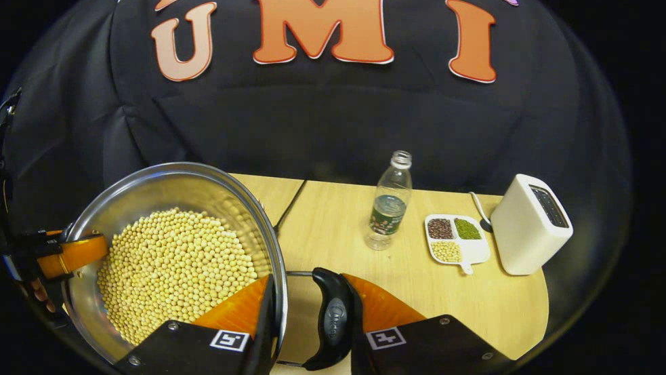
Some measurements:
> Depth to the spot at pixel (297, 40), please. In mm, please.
429 millimeters
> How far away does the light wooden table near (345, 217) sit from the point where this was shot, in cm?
53.5 centimeters
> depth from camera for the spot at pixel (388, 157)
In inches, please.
25.3 inches
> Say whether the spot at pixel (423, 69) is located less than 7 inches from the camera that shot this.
Nope
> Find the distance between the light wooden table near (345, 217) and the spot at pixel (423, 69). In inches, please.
18.4 inches
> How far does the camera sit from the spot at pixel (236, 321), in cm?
7.7 centimeters
